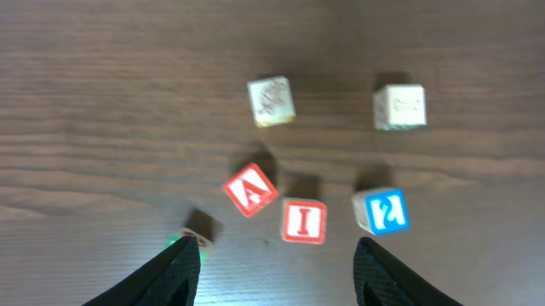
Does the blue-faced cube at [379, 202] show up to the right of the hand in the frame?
yes
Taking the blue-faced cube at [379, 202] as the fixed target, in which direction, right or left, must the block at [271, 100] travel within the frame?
right
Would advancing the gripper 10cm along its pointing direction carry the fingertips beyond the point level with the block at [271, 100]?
no
